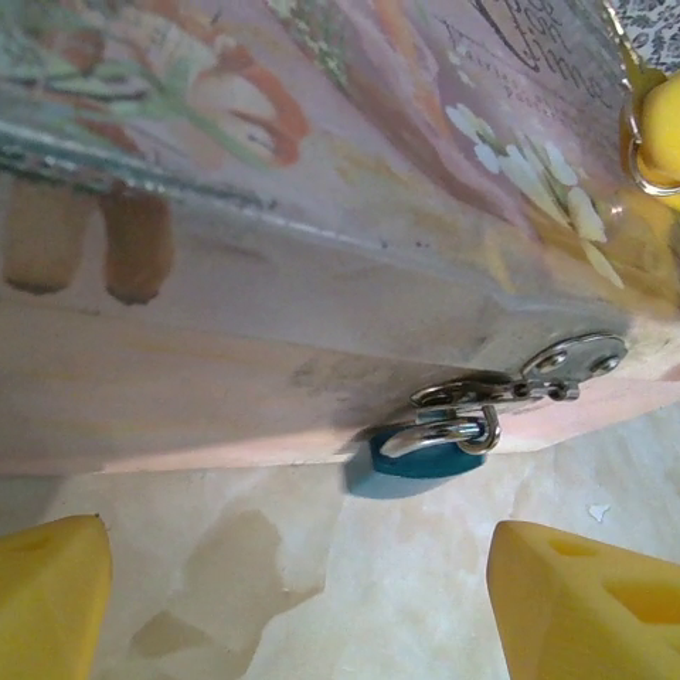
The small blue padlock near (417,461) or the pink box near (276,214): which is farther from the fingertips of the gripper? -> The pink box
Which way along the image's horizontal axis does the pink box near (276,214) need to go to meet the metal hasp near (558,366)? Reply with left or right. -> Right
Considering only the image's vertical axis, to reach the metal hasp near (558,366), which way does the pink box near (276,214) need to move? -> Down
